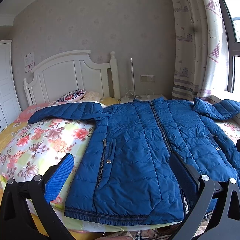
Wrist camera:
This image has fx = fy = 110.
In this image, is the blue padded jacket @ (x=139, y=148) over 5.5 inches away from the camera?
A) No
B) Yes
B)
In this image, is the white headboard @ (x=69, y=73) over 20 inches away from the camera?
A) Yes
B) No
A)
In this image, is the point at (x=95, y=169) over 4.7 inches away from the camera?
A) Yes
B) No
A)
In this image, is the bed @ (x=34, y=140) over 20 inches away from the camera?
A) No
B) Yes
A)
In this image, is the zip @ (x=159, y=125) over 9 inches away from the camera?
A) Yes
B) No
A)
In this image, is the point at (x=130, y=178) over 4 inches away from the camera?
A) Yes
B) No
A)
